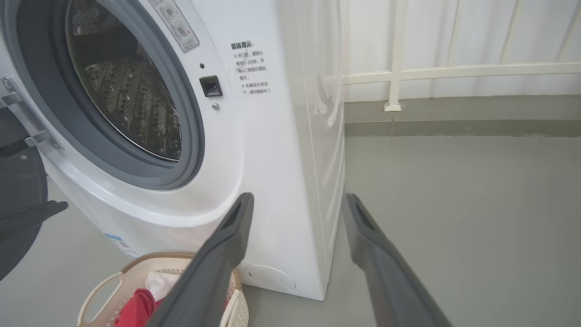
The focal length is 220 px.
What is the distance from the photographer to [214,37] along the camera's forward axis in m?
0.188

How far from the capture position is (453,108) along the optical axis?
84.2 centimetres

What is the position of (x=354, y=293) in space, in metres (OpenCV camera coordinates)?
(0.128, 0.263, 0.438)

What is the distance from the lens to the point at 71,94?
37.0 centimetres

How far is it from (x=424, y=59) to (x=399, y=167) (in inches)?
17.02

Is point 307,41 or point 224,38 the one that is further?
point 307,41

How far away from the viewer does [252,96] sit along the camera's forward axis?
20.8 centimetres

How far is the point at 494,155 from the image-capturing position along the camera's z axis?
0.695 metres

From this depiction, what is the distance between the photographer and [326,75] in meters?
0.344

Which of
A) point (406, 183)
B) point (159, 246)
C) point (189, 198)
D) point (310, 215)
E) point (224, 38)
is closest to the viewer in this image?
point (224, 38)

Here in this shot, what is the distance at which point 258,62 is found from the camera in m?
0.189

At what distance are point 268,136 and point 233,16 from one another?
107 mm

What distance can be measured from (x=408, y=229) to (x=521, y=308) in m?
0.231

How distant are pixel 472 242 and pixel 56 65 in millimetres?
860

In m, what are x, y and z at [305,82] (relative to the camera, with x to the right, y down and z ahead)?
(0.017, -0.084, 0.236)

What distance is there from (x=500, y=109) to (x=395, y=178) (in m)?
0.514

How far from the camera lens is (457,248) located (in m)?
0.474

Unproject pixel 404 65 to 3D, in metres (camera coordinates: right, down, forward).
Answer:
(0.434, -0.367, 0.839)

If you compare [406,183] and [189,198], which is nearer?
[189,198]

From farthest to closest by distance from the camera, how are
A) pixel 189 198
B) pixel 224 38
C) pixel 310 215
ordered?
pixel 189 198 > pixel 310 215 > pixel 224 38

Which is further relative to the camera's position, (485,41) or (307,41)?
(485,41)

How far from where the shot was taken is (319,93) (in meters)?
0.303

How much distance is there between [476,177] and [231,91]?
74.4 centimetres
